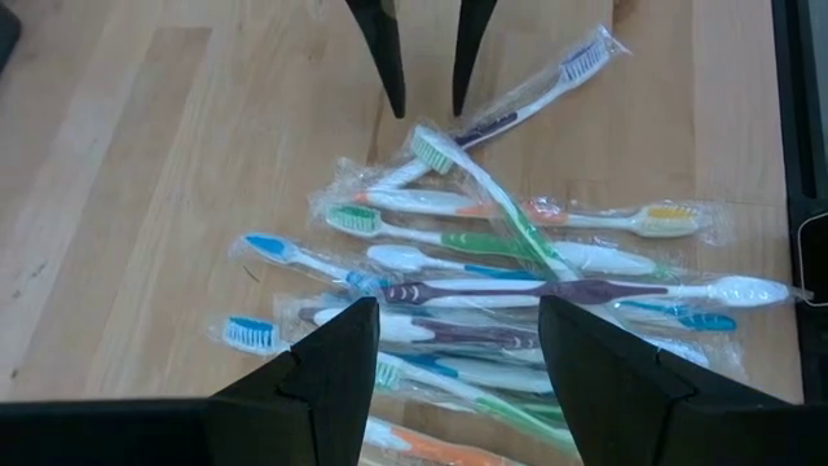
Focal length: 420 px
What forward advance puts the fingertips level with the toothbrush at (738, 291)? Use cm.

6.8 cm

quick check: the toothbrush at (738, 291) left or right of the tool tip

right

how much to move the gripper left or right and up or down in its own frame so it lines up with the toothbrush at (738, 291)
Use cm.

right: 13.1 cm and down: 3.0 cm

